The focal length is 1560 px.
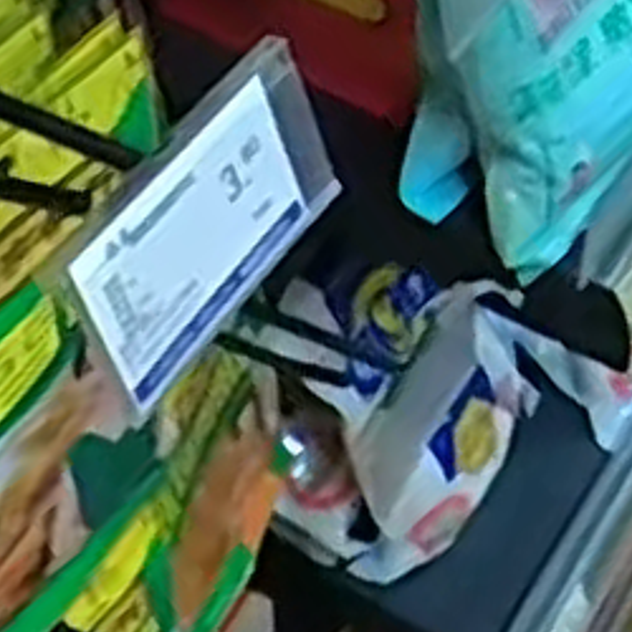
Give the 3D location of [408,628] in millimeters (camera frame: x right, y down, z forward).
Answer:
(48, 160, 822)

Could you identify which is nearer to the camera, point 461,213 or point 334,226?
point 461,213

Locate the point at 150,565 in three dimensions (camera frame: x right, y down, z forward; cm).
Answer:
(-5.8, 8.8, 57.9)

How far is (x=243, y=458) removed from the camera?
2.323 feet

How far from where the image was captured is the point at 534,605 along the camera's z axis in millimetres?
832

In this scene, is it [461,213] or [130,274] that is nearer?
[130,274]

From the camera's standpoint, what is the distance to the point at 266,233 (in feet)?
1.15

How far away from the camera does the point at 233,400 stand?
2.219ft

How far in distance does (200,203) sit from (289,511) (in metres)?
0.51

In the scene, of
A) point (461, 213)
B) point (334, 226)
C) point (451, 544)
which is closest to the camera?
point (461, 213)

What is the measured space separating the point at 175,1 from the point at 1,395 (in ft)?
0.98

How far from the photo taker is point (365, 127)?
0.65 m

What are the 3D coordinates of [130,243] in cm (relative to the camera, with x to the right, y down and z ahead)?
(-3.6, -1.4, 31.3)

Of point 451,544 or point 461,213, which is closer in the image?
point 461,213

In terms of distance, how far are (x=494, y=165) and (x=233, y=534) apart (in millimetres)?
235

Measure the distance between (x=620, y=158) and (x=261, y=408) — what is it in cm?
20.9

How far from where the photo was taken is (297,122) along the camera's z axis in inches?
13.92

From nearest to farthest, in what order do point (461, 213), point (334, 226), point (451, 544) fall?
point (461, 213), point (334, 226), point (451, 544)

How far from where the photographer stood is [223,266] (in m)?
0.34

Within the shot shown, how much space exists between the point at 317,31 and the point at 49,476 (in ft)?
0.85

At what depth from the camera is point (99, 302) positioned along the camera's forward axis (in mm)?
311

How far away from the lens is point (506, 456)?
84.1 cm

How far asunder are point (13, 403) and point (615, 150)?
27.8cm
